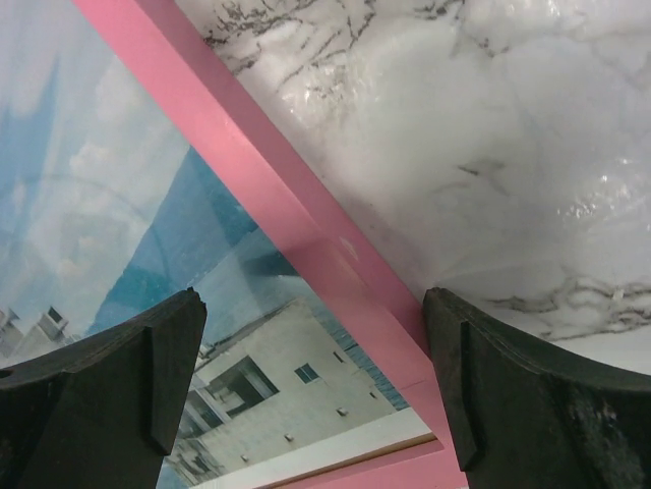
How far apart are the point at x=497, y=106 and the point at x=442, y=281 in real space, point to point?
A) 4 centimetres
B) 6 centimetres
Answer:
B)
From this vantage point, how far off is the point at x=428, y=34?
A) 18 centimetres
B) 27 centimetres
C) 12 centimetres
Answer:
C)
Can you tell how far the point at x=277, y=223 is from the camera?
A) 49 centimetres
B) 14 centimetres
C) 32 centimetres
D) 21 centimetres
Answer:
B)
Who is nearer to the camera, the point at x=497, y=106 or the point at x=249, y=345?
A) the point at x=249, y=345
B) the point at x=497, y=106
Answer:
B)
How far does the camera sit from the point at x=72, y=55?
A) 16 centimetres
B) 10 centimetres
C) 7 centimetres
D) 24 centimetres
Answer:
A)
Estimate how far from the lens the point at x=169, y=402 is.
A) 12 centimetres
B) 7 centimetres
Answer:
A)
